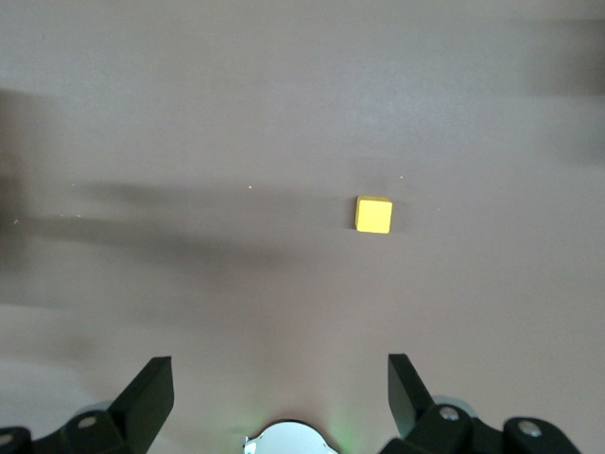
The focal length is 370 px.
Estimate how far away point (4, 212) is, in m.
0.657
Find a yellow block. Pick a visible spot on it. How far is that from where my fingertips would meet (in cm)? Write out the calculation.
Where the fingertips would meet: at (280, 361), depth ≈ 16.4 cm
Yellow block: at (372, 217), depth ≈ 55.6 cm
Ahead = object depth − fingertip depth = 55.6 − 16.4 = 39.2 cm
Right of the fingertips ≈ 11.4 cm
Down from the fingertips ≈ -7.7 cm
Distance = √(ahead² + right² + down²) = √(39.2² + 11.4² + (-7.7)²) = 41.5 cm
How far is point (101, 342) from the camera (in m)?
0.706
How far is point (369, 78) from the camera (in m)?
0.556
